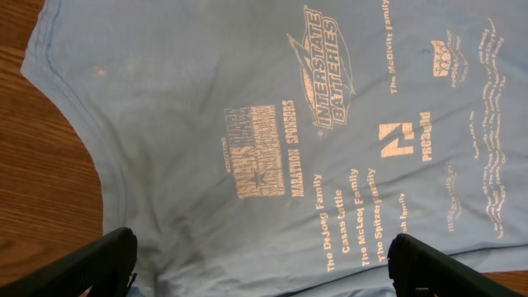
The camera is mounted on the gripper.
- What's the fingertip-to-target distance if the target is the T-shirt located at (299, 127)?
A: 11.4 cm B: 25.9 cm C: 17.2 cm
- C
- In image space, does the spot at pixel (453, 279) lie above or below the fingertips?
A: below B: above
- A
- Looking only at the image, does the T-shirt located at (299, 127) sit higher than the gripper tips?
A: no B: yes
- B
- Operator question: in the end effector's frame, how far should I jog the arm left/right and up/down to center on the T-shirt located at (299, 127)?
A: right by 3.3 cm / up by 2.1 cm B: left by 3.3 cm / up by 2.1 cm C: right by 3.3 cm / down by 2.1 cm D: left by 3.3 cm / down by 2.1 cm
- C
